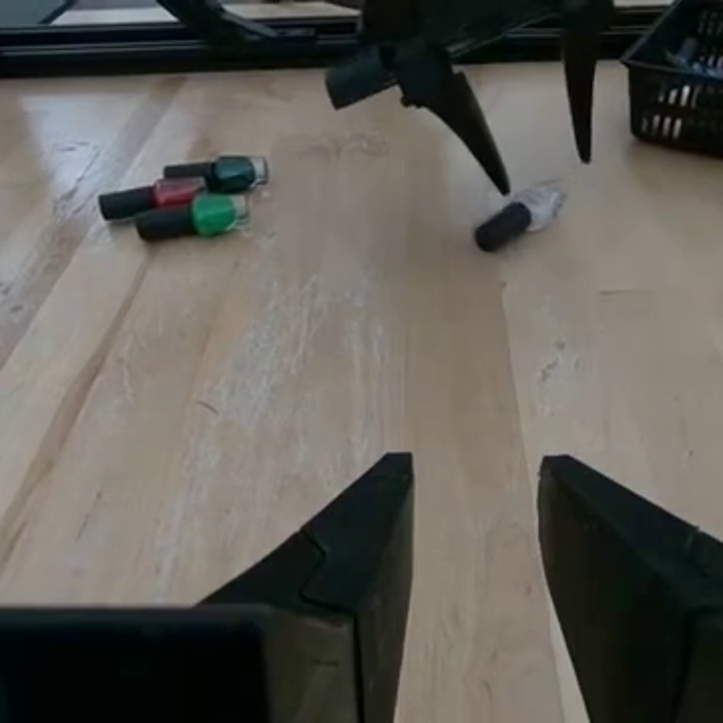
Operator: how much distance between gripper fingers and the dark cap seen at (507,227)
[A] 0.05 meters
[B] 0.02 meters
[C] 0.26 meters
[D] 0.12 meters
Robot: [C] 0.26 meters
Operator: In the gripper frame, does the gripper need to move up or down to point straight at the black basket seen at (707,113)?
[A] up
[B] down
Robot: [A] up
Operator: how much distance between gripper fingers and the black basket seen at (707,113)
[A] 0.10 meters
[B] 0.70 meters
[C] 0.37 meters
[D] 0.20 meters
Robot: [C] 0.37 meters
